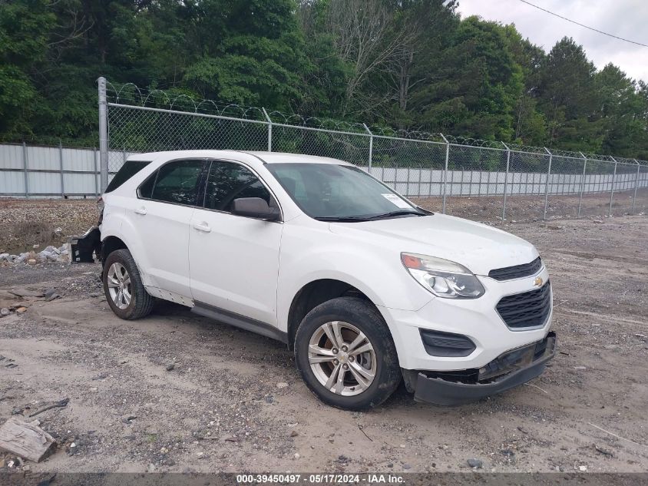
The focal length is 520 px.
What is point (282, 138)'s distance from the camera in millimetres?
12383

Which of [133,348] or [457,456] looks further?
[133,348]

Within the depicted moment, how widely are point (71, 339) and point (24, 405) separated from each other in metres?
1.43

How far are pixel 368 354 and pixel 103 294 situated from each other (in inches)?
178

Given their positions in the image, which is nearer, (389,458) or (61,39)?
(389,458)

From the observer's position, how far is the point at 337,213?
4.29 m

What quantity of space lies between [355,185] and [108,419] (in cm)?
279

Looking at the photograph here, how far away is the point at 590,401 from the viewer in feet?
13.2

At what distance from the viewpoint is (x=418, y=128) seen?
33.6 m

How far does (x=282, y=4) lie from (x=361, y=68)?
335 inches

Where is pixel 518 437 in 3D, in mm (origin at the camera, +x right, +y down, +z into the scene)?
(1290, 1287, 3444)

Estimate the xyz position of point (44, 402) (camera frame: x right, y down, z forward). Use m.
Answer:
(-2.01, 1.15, 3.74)

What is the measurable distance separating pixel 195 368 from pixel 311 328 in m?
1.29

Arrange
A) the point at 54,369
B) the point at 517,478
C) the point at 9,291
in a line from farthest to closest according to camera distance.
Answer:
the point at 9,291 → the point at 54,369 → the point at 517,478

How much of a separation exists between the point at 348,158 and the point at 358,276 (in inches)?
401

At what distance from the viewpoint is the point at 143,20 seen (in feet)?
87.6

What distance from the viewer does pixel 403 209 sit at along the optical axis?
4.78 meters

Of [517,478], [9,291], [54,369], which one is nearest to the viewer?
[517,478]

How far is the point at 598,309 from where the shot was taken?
6.72 m

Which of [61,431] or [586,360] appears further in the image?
[586,360]

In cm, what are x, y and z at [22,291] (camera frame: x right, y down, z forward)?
(-391, 63, 674)

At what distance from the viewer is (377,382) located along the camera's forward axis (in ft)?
11.4

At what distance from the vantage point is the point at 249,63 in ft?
74.8
